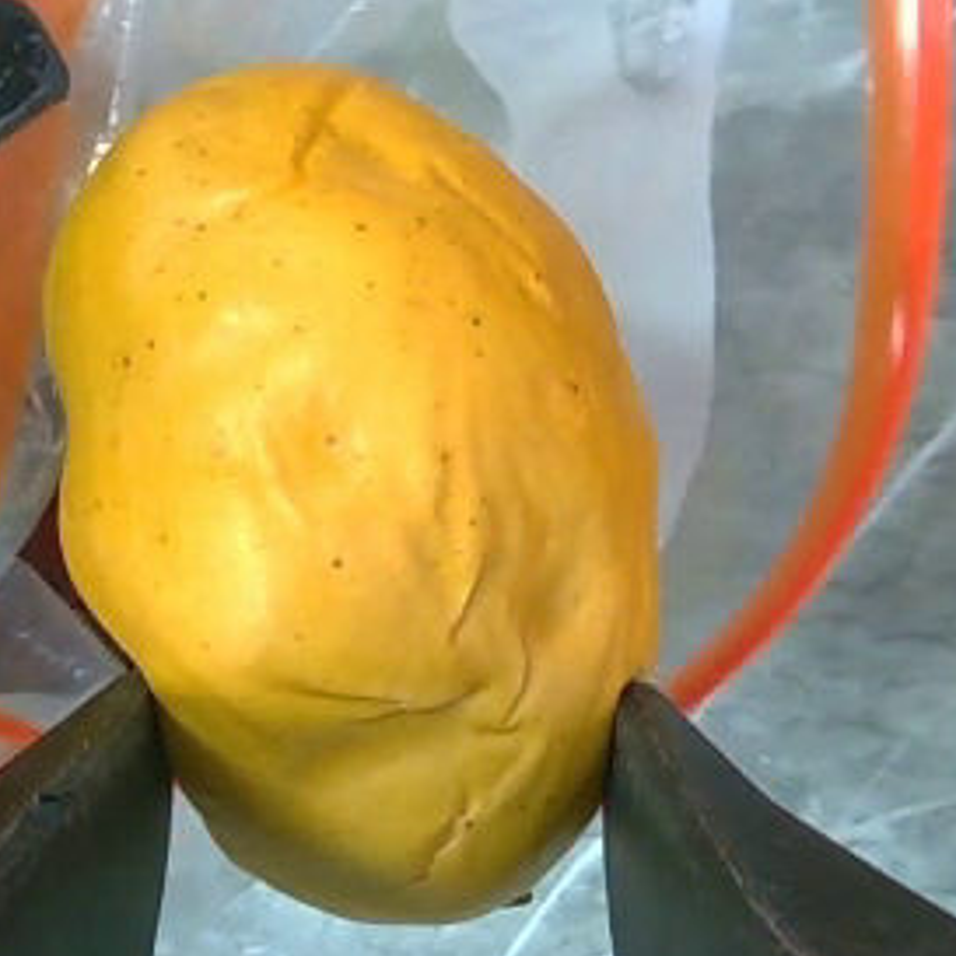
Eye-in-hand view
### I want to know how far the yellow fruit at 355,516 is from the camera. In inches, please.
4.8 in

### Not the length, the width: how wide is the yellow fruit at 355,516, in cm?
6.0 cm

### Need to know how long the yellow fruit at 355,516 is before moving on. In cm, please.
8.5 cm

